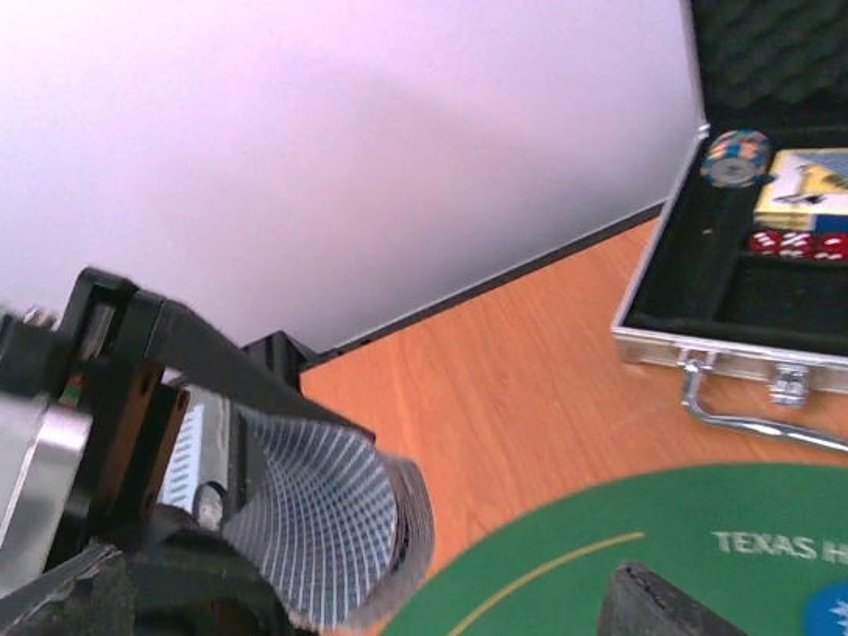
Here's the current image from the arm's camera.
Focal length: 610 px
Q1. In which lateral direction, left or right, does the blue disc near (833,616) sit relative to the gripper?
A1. Easy: right.

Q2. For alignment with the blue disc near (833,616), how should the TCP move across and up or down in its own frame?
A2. It's 8.5in right and 6.2in down in the gripper's frame.

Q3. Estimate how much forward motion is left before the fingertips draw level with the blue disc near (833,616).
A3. 5.1in from the fingertips.

